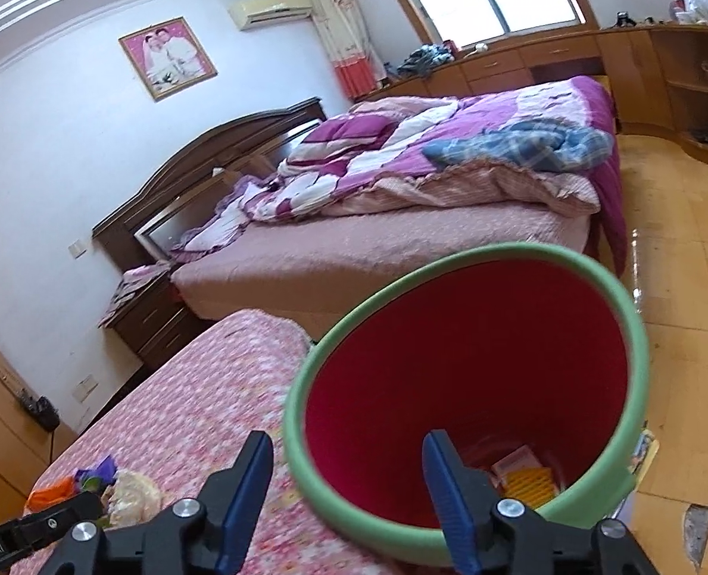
Point (469, 322) and point (493, 110): which of them is farther from the lens?
Answer: Point (493, 110).
Find the depth of point (133, 386). Measure in cm. Spell it out.
Answer: One hundred ninety-three centimetres.
What's the distance between point (251, 260) and point (469, 322), in cm? Spell it out.
Answer: One hundred three centimetres.
Which one's nearer, point (72, 319) or point (407, 53)?
Answer: Point (72, 319).
How far is point (133, 386) away from point (493, 110), in cm? Spell it out.
Answer: Two hundred forty-six centimetres.
How far into the scene is point (251, 260), counting from the camera, in cm? Spell it out.
Answer: One hundred twenty-four centimetres.
